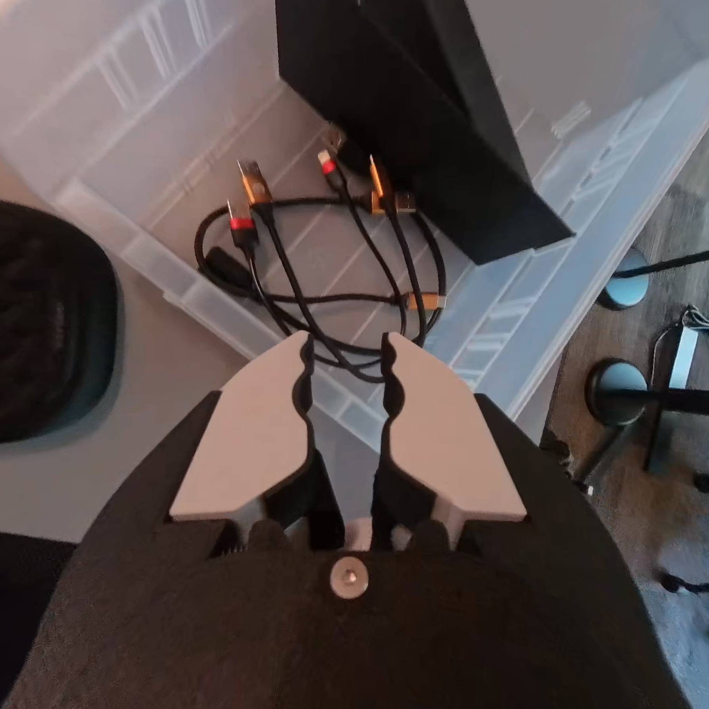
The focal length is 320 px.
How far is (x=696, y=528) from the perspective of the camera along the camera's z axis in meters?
1.265

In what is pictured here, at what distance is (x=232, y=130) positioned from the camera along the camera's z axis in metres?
0.199

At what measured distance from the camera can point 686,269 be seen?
1.267 meters

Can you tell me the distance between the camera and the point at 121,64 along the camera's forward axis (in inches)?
4.89

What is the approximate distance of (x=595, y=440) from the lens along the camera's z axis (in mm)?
1168

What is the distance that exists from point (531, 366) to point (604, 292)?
132.5cm

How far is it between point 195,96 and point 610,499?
1571mm

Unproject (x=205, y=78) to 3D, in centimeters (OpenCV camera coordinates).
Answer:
(-7.5, -13.8, 16.0)

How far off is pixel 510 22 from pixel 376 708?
337 mm

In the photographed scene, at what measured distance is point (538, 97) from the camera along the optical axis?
245 millimetres

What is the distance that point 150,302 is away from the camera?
0.189m

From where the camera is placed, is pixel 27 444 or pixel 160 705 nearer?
pixel 160 705

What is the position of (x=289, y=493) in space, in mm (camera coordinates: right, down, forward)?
(-14, 30, 69)

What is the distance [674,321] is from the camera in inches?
49.43

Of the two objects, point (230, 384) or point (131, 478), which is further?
point (230, 384)

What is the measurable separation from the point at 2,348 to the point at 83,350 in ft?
0.106

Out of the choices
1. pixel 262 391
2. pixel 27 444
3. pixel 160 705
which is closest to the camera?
pixel 160 705
